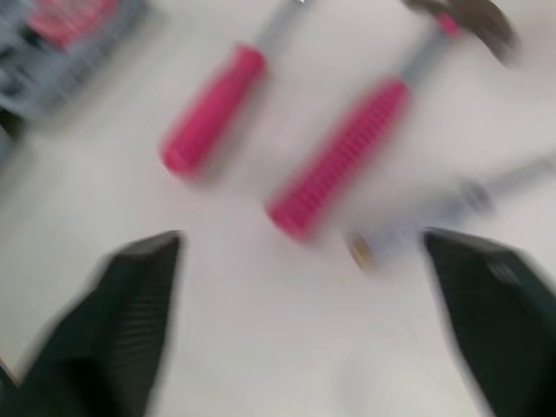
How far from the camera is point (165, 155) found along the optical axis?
195 millimetres

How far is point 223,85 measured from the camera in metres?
0.21

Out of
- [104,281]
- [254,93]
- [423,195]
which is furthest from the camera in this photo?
[254,93]

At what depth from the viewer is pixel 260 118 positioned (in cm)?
21.8

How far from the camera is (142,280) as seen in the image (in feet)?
0.24

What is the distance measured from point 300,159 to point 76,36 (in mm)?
168

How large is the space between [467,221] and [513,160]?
0.04m

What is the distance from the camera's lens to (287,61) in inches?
9.15

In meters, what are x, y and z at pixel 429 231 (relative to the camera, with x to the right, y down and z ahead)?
(0.041, 0.006, 0.104)

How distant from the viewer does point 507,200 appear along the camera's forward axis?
182mm

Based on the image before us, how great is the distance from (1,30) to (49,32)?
0.06m

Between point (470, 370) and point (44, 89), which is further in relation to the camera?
point (44, 89)

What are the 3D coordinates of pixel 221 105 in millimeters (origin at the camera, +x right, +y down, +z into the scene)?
(-30, -55, 204)

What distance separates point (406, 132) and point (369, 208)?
49 mm

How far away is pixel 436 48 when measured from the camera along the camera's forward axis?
0.731 ft

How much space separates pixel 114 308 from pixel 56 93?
8.60 inches

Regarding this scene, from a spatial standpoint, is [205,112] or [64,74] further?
[64,74]

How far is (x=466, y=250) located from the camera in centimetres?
8.2

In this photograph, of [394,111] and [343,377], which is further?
[394,111]

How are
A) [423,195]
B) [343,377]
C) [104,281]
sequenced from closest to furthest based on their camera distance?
[104,281]
[343,377]
[423,195]

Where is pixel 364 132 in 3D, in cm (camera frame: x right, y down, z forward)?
(4.3, -3.8, 19.0)

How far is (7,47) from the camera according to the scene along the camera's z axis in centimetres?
26.0

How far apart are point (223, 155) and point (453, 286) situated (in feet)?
0.49
